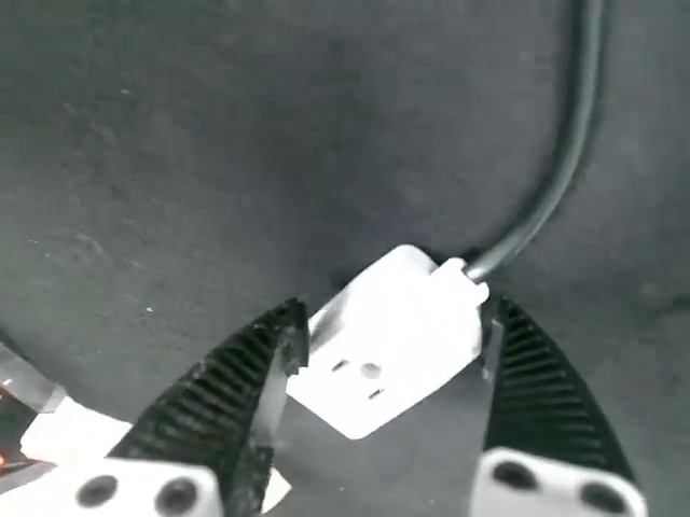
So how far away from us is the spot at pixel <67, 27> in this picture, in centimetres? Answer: Its depth is about 9.5 cm.
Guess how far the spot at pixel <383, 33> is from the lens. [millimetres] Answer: Around 84 mm.
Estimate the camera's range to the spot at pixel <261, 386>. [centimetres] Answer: 9.8 cm or so.
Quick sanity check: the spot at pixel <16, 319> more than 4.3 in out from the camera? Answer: yes
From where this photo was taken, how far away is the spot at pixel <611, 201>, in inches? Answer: Maybe 3.7 in.
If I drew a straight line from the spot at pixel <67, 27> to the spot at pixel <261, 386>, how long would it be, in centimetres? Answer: I'd say 8.0 cm.
